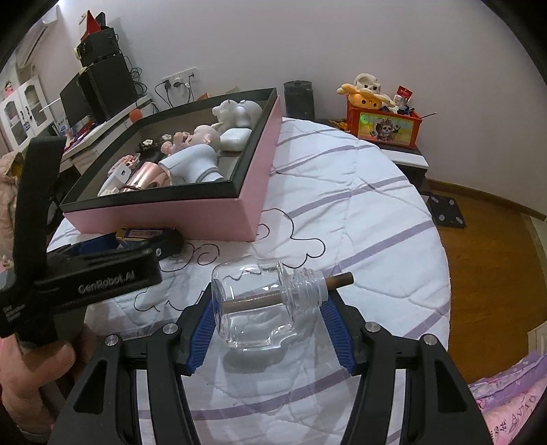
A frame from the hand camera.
Estimate the camera's range to the dark cylinder at pixel <299, 99>. Measure in centimeters.
78.1
Quick one: depth of the pink box at pixel <253, 178> (centimeters)?
15.8
Assess if pixel <415, 329> is at a larger distance from the camera than pixel <359, 160>.
no
What's the range from the camera to pixel <307, 261> (centimeters)?
14.7
